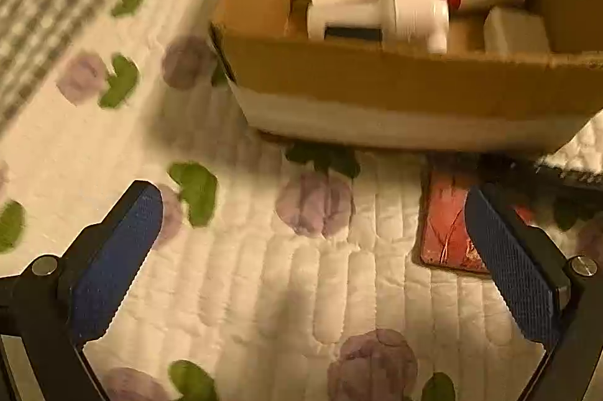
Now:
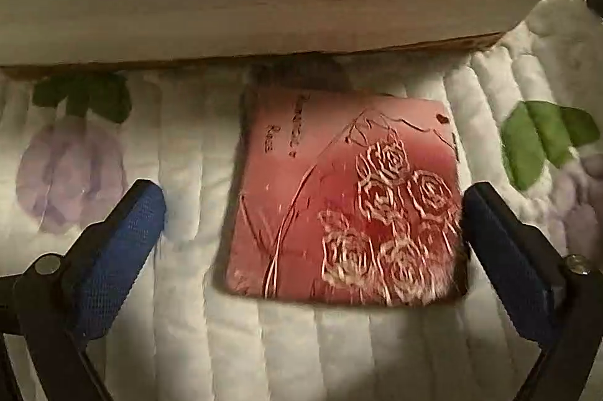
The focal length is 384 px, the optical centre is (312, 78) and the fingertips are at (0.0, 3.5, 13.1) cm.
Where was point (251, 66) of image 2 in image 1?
[426, 154]
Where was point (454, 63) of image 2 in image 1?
[533, 162]
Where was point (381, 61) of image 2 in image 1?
[494, 159]
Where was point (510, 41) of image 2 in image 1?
[566, 149]
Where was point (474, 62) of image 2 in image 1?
[544, 161]
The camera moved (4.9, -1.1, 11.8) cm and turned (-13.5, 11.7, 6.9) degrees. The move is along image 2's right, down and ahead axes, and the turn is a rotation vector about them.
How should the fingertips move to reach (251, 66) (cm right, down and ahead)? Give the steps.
Match in image 1: (426, 154)
Lens distortion: too large to triangulate
Depth by eye: about 13.8 cm
Right of the camera = (x - centre x) * depth / focal length = (251 - 312) * 13.8 / 384 = -2.2 cm
Down from the camera = (y - centre y) * depth / focal length = (66 - 78) * 13.8 / 384 = -0.4 cm
Offset = (right, down, depth) - fingertips = (-2.2, -0.4, 13.8) - (0.0, 3.5, 13.1) = (-2.2, -3.9, 0.7) cm
Between the fingers? no
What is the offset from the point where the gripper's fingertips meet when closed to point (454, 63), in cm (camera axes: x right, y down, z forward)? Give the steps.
Match in image 1: (533, 162)
Lens distortion: too large to triangulate
Depth by eye: about 14.1 cm
Right of the camera: about 5.5 cm
Down from the camera: about -0.6 cm
Offset = (right, down, depth) - fingertips = (5.5, -0.6, 14.1) - (0.0, 3.5, 13.1) = (5.5, -4.1, 1.0) cm
Between the fingers? no
